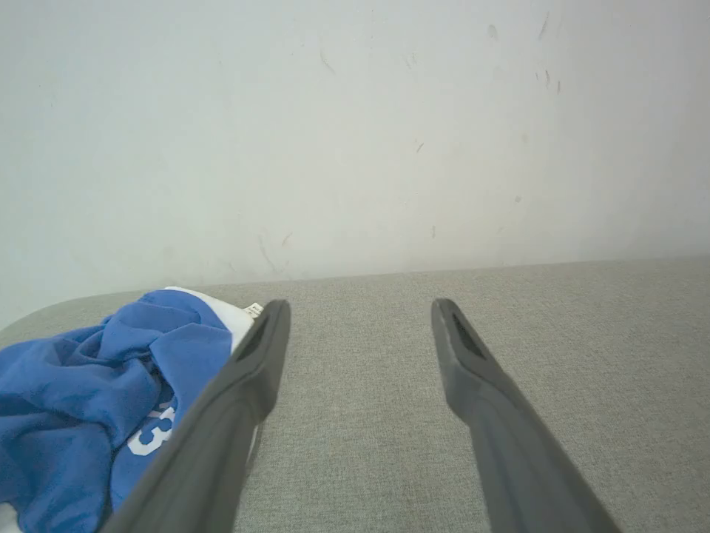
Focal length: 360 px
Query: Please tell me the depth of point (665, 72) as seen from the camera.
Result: 43.8 cm
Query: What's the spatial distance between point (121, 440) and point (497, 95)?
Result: 51.1 cm
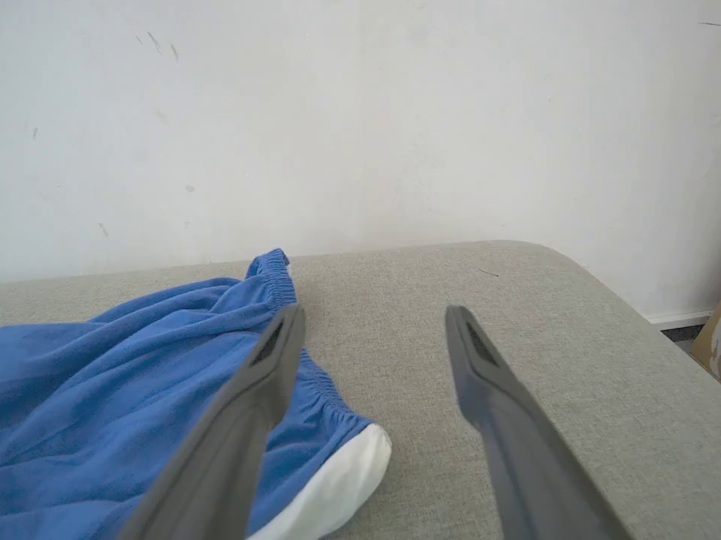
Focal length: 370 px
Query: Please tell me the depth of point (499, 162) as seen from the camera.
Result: 49.4 cm
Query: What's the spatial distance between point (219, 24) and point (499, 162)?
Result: 36.8 cm
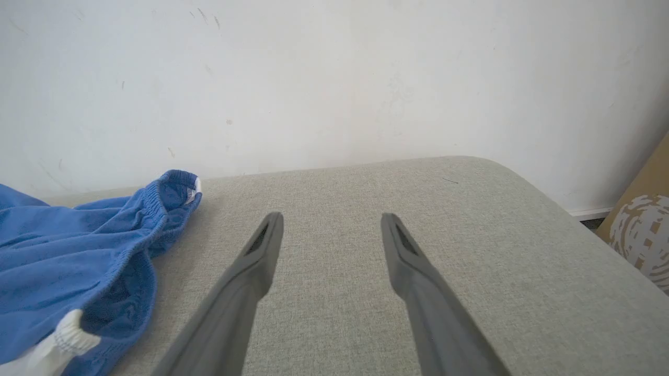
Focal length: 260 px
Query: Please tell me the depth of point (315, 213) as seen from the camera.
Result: 28.1 cm
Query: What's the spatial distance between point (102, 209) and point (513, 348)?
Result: 36.8 cm
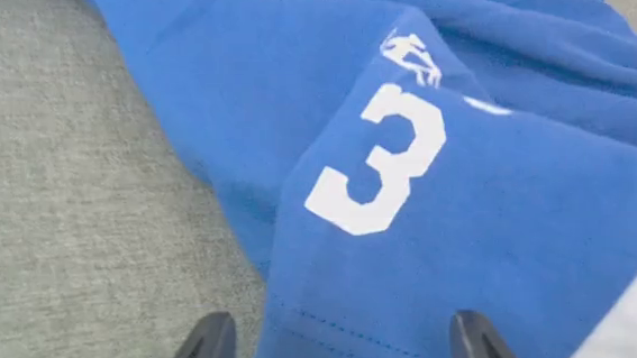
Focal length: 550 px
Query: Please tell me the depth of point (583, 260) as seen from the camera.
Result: 10.5 cm
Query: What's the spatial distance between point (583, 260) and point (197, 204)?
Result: 9.4 cm
